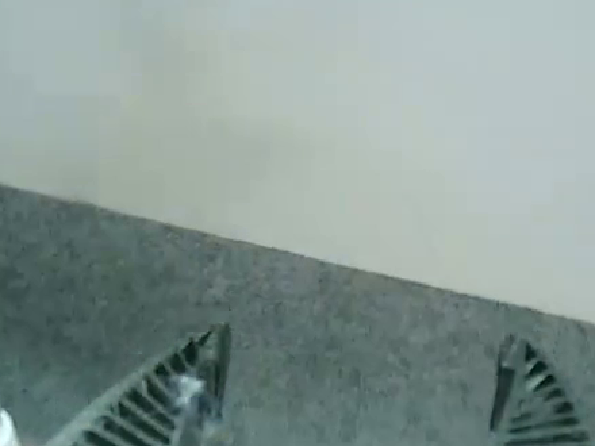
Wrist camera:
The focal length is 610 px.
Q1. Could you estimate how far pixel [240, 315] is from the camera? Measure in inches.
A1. 13.2 in.

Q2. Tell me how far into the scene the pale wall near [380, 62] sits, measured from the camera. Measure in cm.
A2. 25.9 cm.

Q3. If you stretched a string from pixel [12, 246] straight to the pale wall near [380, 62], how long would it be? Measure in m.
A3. 0.232 m.

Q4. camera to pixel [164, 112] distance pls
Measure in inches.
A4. 12.1 in.

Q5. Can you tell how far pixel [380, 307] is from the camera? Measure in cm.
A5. 34.9 cm.

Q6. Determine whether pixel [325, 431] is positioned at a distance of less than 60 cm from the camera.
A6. Yep.

